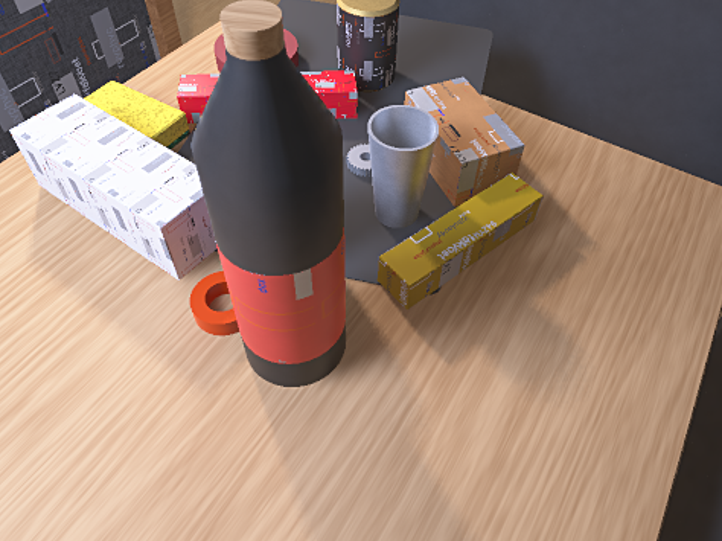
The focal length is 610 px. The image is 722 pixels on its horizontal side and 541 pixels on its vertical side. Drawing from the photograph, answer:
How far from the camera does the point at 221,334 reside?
54.8 centimetres

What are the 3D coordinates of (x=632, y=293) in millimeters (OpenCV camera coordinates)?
(264, 22, 581)

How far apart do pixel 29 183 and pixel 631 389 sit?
62.9 cm

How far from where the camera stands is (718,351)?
2.467ft

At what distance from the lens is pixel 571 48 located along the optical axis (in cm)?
93.2

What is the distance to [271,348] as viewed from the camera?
472mm

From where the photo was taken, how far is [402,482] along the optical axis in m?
0.473

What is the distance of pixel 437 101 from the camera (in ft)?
2.149

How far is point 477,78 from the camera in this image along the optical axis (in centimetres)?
78.8

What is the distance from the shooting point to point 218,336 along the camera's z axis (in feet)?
1.805

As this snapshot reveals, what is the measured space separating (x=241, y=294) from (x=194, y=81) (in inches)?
15.03

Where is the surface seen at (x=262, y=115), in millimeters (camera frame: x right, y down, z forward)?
(-51, -81, 318)

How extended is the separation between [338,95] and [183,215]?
0.854 feet

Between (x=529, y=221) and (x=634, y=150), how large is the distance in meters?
0.489

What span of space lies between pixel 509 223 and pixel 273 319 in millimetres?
272

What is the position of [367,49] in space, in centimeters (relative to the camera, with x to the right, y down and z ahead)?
(0.8, -26.2, 71.3)

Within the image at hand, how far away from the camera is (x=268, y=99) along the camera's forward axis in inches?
12.43
